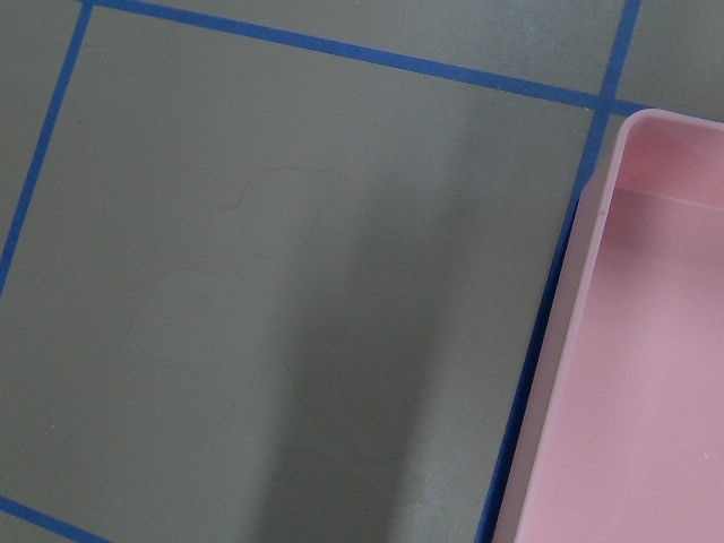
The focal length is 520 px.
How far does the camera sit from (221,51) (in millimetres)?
398

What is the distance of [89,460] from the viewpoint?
0.39 m

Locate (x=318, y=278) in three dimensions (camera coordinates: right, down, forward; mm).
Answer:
(-32, 6, 374)

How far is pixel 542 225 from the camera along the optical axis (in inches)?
13.86

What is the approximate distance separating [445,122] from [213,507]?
32.0 cm

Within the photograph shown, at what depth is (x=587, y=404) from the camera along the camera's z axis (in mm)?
338

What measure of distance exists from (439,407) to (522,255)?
11.8 cm

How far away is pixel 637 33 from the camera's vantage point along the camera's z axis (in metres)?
0.35

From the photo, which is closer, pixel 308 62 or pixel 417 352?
pixel 417 352

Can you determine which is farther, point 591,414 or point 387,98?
point 387,98

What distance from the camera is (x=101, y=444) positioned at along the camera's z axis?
39.2 centimetres

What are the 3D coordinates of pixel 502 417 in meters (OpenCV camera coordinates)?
(0.093, 0.099, 0.348)

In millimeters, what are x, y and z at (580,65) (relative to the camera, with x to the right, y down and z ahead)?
(148, -139, 356)

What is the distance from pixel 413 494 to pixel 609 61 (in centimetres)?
32.2

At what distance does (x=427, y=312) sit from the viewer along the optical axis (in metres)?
0.36

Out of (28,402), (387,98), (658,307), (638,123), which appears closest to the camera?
(638,123)

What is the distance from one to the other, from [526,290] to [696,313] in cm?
10.5

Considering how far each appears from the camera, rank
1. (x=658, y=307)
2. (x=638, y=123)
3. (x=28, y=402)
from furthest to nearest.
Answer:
(x=28, y=402)
(x=658, y=307)
(x=638, y=123)

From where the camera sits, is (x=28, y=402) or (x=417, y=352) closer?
(x=417, y=352)

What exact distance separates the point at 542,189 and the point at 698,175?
90 mm

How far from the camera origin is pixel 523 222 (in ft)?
1.16

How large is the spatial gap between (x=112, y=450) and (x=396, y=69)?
1.150ft

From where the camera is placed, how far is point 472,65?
367 millimetres
